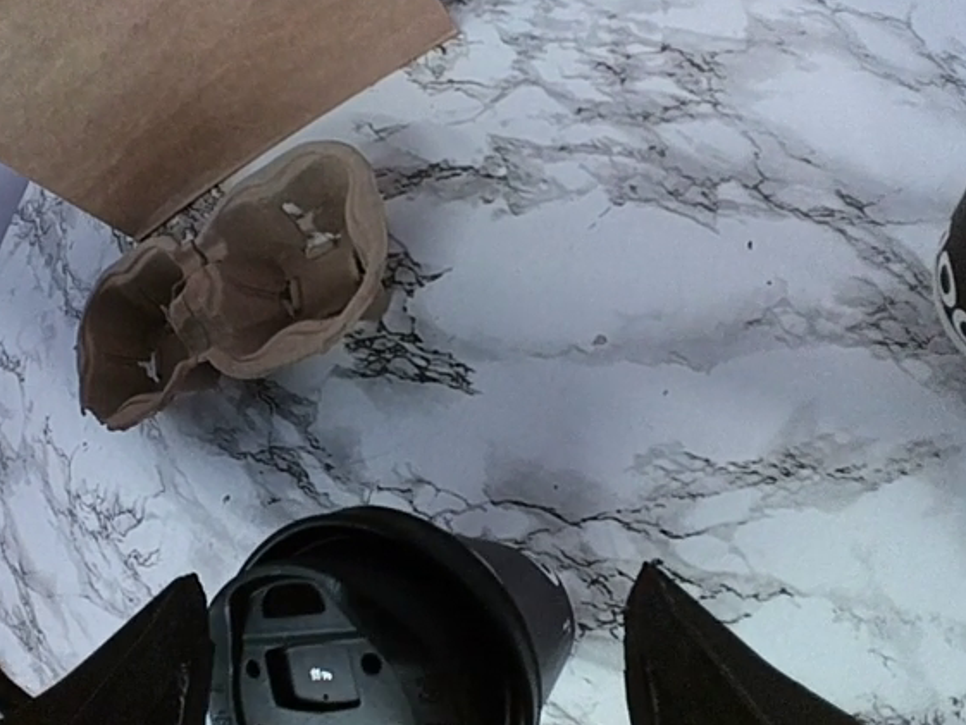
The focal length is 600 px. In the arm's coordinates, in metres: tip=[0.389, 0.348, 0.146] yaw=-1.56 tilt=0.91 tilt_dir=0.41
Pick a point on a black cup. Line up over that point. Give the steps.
Black cup: pixel (369, 617)
Going straight down, the gripper lands at: (457, 599)
Offset right in the image ≈ -0.014 m
Offset up in the image ≈ -0.003 m
Image right, in the arm's axes = (cos(yaw), sin(yaw)) = (cos(-1.56), sin(-1.56)) = (0.011, -1.000)
Image up, in the arm's axes = (-sin(yaw), cos(yaw)) = (1.000, 0.011)
Move = offset right × image right + offset up × image up = -0.014 × (0.011, -1.000) + (-0.003) × (1.000, 0.011) = (-0.003, 0.014) m
New position = tip + move = (0.389, 0.348) + (-0.003, 0.014) = (0.386, 0.362) m
Length of the move = √((-0.003)² + 0.014²) = 0.014 m
Lined up already (within 0.02 m)? 0.014 < 0.02, so yes
